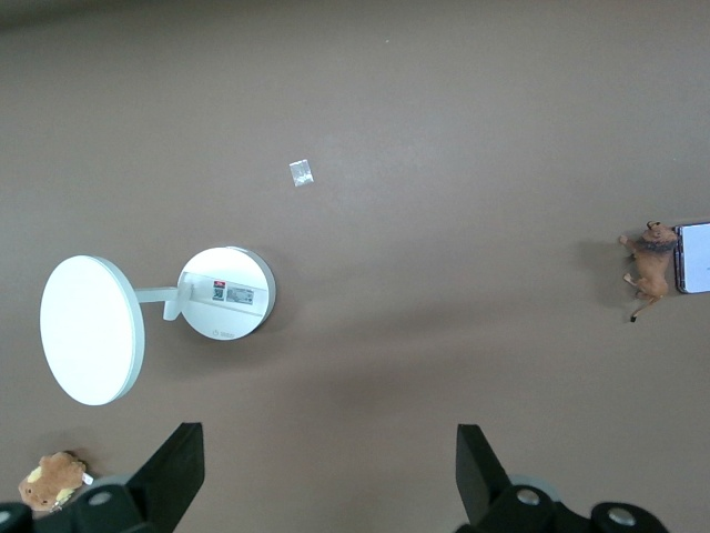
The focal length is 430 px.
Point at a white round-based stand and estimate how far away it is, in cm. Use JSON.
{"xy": [92, 330], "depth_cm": 32.9}
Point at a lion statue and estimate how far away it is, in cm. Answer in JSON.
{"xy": [655, 249], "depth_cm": 49.4}
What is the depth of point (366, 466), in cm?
58.1
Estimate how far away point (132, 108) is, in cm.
55.1
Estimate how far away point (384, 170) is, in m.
0.54
